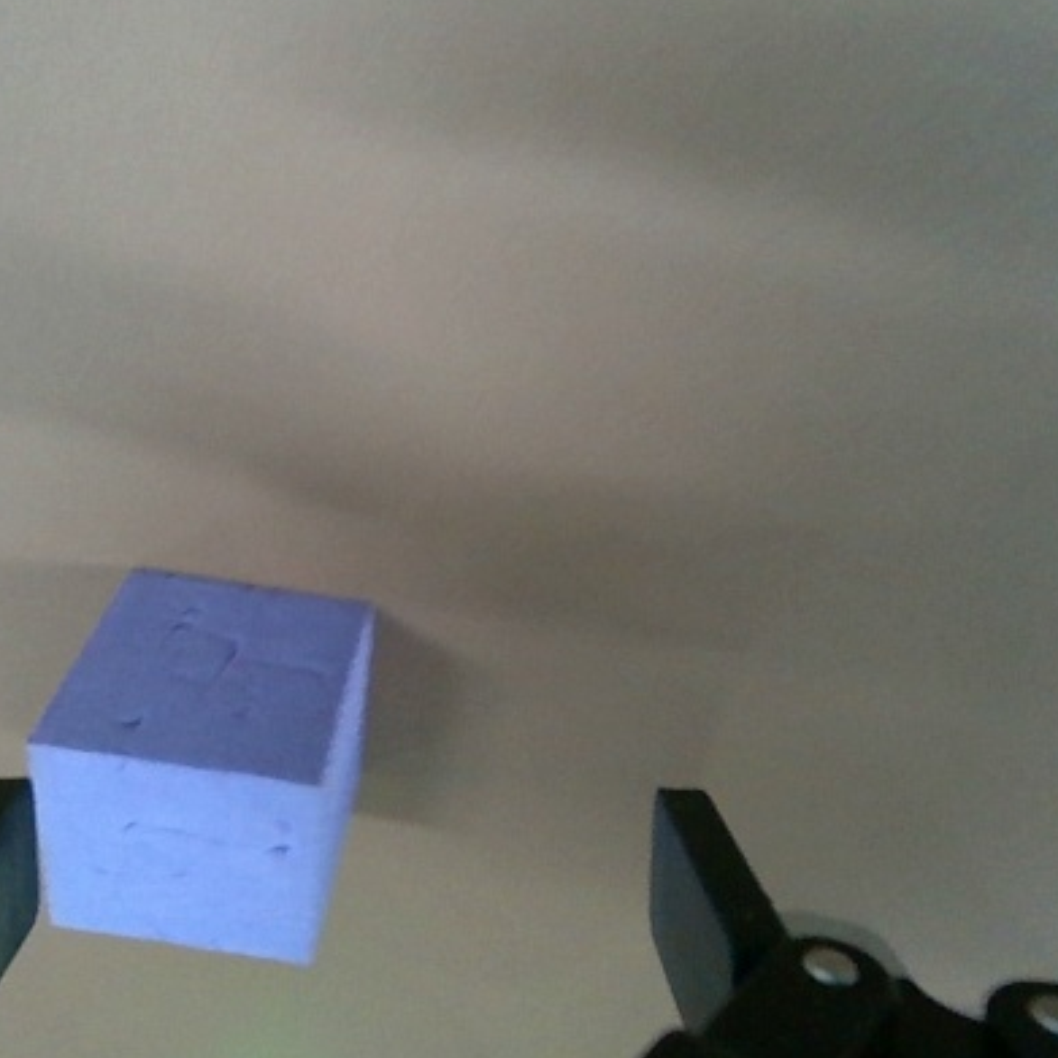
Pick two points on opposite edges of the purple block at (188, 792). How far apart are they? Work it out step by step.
True size ~ 8.1 cm
Edge pixels: (165, 941), (221, 583)
Size in the image = sqrt((221 - 165)**2 + (941 - 583)**2) = 362 px
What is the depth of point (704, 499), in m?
0.227
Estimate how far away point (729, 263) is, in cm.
20.3
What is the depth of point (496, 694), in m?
0.262
